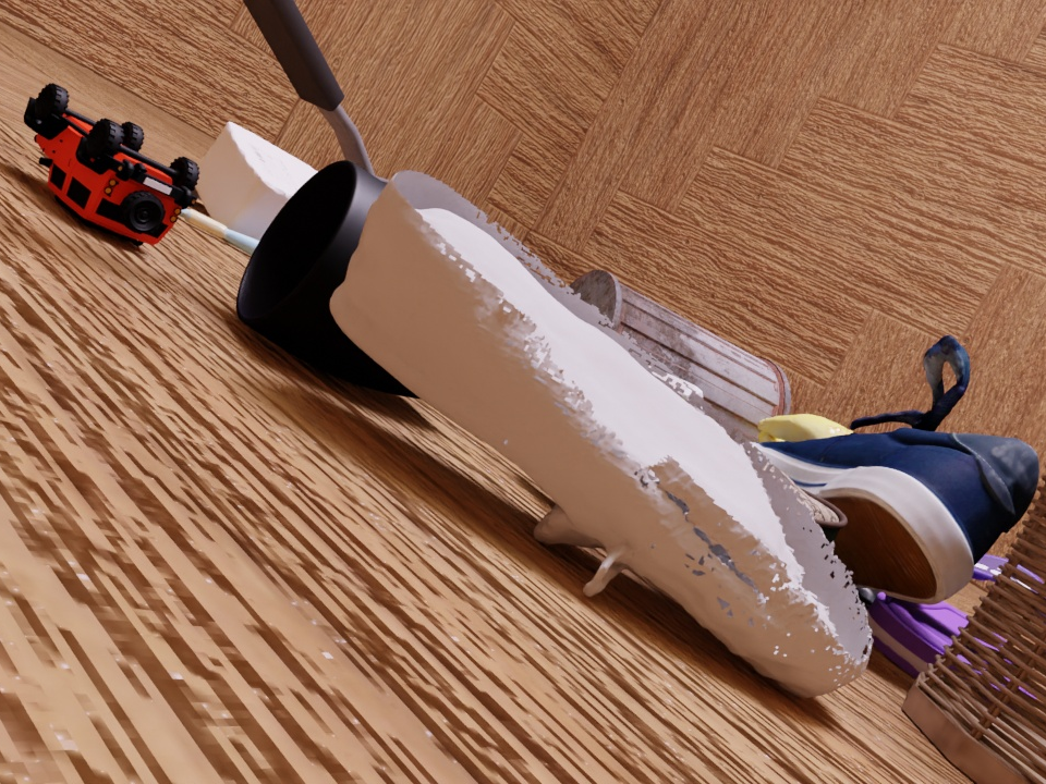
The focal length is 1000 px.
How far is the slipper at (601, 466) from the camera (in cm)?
37.1
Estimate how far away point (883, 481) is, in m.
0.588
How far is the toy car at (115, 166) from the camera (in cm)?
48.6
